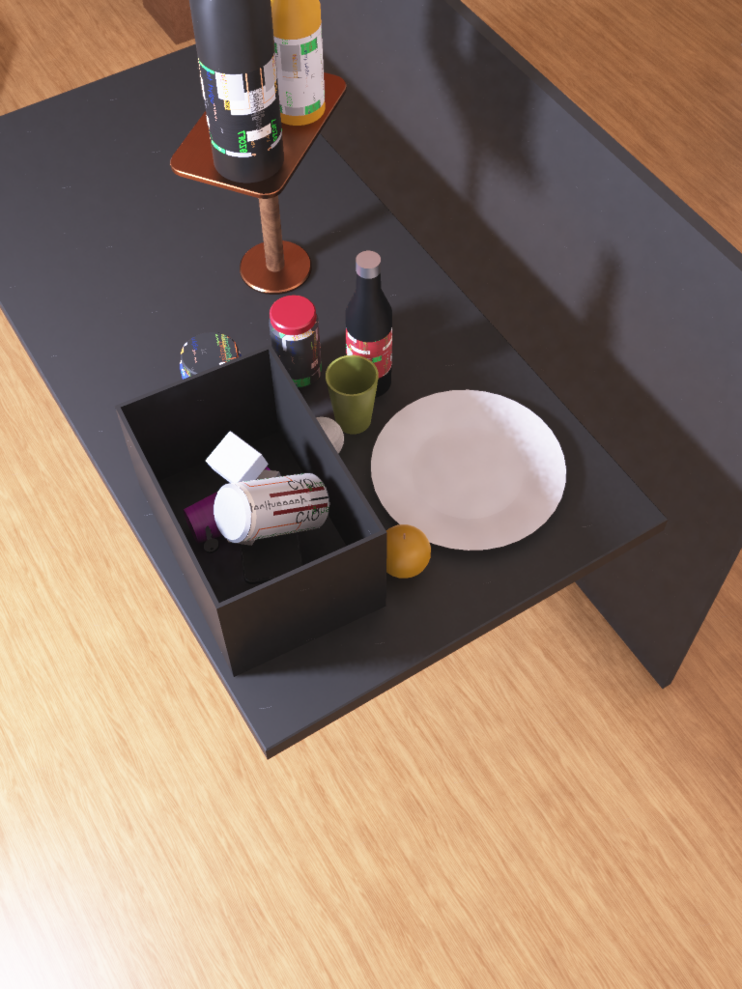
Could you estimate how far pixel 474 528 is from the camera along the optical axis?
4.677 ft

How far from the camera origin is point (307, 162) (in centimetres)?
181.2

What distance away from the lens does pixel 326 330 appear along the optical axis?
1.619 meters

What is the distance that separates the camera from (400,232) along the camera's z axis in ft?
5.663

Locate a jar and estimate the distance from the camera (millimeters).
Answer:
(297, 338), 1472 millimeters

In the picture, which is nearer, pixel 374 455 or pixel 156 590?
pixel 374 455

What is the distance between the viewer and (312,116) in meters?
1.456

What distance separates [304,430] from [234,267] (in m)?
0.423

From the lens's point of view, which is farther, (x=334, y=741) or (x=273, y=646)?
(x=334, y=741)

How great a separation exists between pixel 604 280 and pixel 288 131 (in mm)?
505

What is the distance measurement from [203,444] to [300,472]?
13.0cm

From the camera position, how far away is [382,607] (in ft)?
4.509

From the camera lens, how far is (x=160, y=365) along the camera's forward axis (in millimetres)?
1586

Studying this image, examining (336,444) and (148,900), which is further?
(148,900)

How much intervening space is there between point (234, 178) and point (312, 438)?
338 mm

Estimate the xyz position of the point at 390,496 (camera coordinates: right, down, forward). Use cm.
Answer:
(2.5, 0.3, 144.8)

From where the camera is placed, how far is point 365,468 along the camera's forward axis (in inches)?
58.59

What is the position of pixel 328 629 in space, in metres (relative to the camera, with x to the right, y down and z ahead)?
(-0.050, 0.159, 1.351)

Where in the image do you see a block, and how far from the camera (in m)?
(237,460), 1.315 m
